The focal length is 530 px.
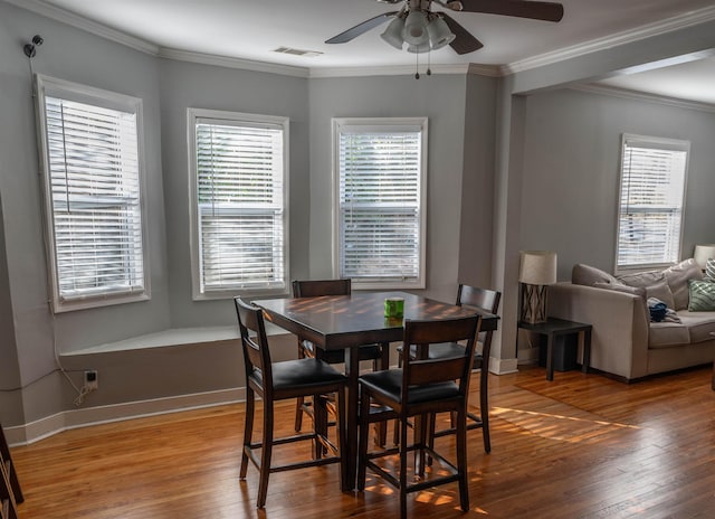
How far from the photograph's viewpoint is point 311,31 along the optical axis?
11.8 ft

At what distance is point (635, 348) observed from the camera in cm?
441

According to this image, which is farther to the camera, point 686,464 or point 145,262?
point 145,262

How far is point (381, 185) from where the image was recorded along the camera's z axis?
463cm

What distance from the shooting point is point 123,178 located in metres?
3.81

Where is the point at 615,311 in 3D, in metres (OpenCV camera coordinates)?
(2.21, 0.45, 4.53)

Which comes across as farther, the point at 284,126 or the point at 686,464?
the point at 284,126

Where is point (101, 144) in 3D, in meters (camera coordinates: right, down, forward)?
(-1.77, -0.79, 3.64)

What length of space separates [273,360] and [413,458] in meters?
1.52

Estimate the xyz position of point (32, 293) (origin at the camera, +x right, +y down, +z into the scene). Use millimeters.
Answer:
(-2019, 212, 3283)

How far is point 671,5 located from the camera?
305 cm

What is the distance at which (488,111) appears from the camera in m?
4.60

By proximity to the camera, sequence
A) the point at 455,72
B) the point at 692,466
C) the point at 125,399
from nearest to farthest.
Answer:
the point at 692,466
the point at 125,399
the point at 455,72

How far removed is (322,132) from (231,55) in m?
0.96

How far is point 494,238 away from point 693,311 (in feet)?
7.95

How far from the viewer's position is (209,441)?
3354mm

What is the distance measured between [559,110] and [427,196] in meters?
1.67

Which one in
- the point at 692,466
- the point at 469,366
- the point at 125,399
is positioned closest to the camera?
the point at 469,366

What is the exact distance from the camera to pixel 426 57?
13.9 feet

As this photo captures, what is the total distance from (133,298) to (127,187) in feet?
2.68

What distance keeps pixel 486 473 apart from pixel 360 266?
86.5 inches

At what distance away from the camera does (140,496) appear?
8.84 feet

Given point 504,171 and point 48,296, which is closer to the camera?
point 48,296
